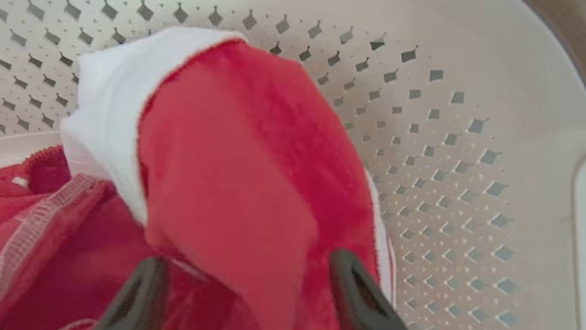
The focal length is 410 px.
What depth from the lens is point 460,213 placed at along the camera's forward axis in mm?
157

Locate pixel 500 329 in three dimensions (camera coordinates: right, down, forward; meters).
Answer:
(0.072, 0.058, 0.143)

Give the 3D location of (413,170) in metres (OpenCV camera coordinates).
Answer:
(0.048, 0.003, 0.169)

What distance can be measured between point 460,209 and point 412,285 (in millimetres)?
47

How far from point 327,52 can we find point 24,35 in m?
0.094

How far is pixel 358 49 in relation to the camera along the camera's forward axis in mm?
132

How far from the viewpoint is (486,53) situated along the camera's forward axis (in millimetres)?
121

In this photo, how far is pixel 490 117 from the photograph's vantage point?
0.437ft

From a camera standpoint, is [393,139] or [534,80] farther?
[393,139]

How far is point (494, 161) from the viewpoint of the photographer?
0.139 meters

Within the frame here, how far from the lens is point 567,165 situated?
120mm

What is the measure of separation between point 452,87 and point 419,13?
2.9 centimetres

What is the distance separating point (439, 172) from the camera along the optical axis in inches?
6.27

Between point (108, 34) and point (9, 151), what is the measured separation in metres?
0.088

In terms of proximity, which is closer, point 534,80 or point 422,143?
point 534,80

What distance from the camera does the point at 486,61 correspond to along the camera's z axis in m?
0.123

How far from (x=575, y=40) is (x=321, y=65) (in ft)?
0.229

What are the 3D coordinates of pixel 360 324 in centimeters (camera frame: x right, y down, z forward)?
(1.3, 3.1, 7.7)

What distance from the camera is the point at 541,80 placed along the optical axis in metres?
0.118

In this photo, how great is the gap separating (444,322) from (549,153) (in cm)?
8.1
